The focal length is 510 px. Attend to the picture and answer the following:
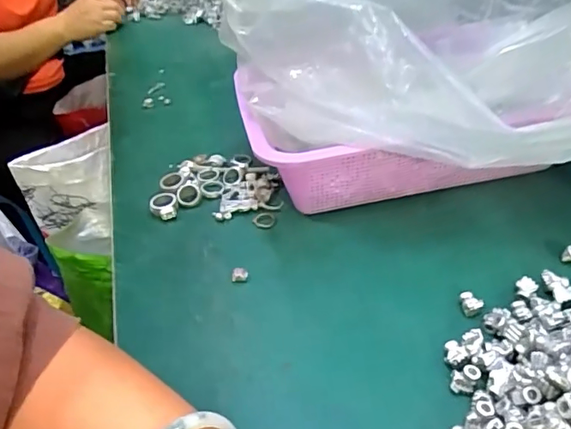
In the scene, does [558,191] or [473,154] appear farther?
[558,191]

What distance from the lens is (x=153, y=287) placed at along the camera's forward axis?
0.408 m

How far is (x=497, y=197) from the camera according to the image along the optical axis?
45.6cm

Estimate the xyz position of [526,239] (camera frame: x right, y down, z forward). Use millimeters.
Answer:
(193, 20, 408)

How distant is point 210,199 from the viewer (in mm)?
490

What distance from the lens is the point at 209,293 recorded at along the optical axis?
1.308 ft

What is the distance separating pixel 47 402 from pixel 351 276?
230 mm

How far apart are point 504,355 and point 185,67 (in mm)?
576

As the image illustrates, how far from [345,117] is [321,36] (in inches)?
2.44

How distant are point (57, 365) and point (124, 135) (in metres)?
0.410

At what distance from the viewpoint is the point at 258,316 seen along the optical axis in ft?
1.232

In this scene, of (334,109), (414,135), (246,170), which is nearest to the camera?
(414,135)

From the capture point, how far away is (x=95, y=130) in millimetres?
784

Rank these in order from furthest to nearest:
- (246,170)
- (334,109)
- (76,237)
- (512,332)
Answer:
(76,237), (246,170), (334,109), (512,332)

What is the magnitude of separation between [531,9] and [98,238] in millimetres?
572

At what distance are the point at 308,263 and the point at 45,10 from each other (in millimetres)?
971

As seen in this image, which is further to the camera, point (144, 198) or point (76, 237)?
point (76, 237)

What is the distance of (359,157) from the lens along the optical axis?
15.88 inches

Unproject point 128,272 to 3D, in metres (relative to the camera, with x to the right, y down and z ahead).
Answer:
(-0.130, 0.048, 0.422)

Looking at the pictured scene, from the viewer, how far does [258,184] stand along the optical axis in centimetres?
49.4

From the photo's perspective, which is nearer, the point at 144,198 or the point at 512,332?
the point at 512,332

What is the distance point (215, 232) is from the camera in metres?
0.454

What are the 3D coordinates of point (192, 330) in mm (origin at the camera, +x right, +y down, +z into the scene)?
(-67, 84, 368)
